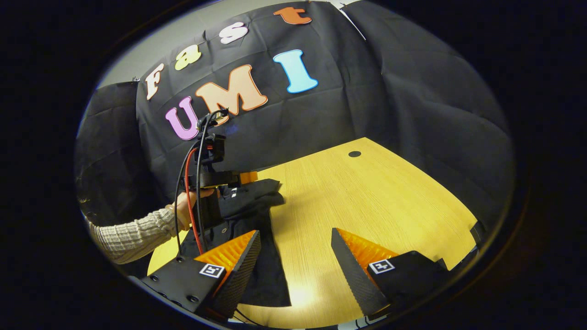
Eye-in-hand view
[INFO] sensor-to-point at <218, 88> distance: 637 mm
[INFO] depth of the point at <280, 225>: 384 mm
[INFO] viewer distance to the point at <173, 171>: 862 mm
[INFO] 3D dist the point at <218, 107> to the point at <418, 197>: 1010 mm
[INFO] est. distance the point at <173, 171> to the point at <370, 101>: 1426 mm
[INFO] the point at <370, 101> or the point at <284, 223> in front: the point at <284, 223>
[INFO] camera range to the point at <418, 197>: 320 mm
